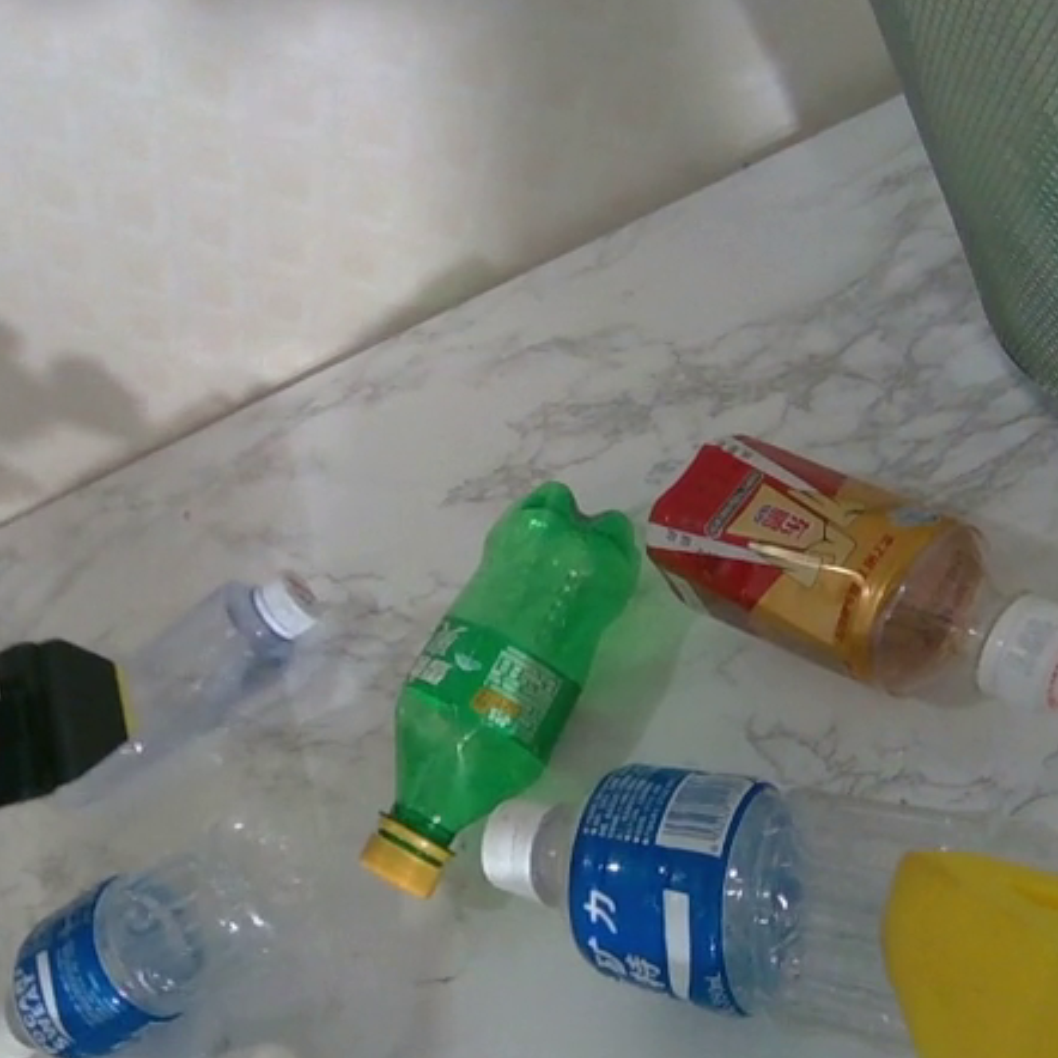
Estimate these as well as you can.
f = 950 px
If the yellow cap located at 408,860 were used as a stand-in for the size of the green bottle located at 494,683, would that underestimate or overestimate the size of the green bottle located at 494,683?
underestimate
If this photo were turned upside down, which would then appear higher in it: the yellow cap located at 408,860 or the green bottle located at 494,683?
the yellow cap
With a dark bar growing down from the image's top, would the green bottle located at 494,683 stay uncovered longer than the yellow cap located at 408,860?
no
